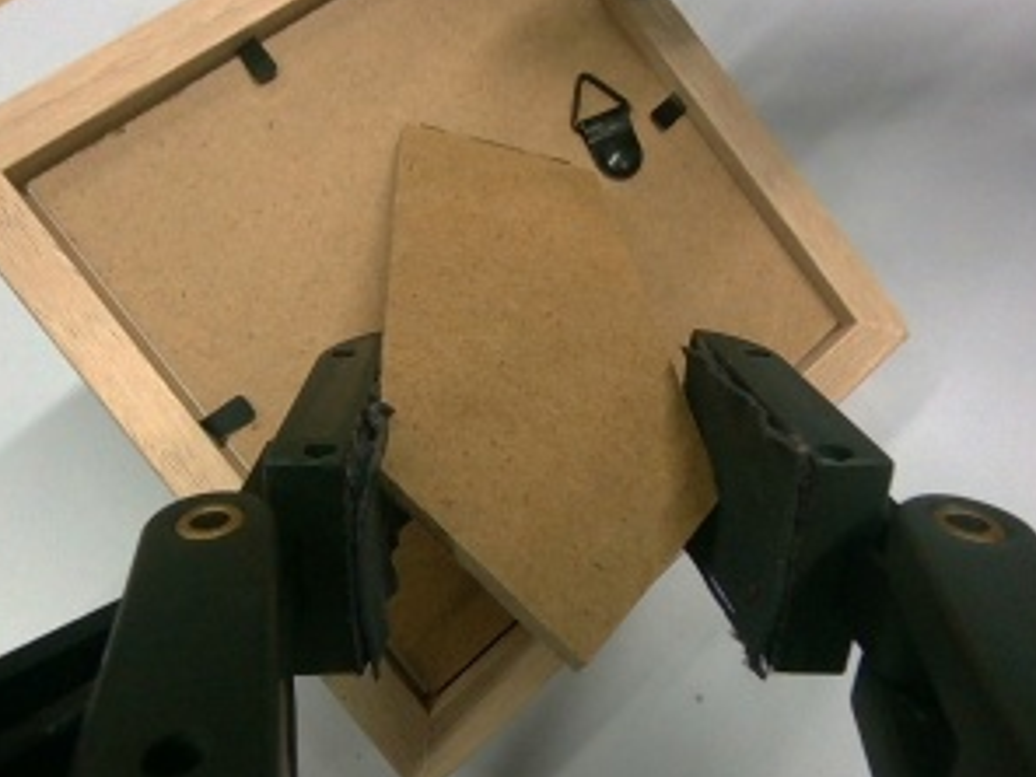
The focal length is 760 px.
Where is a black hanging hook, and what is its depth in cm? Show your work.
Position in the image: (600, 117)
Opposite edges: (592, 75), (616, 178)
Apparent span = sqrt((616 - 592)^2 + (178 - 75)^2) = 106 px
Actual span ≈ 1.8 cm
Distance from the camera = focal length * actual span / apparent span = 760 * 1.8 / 106 = 12.9 cm
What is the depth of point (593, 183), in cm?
11.8
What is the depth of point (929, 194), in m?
0.19
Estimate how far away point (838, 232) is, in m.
0.13
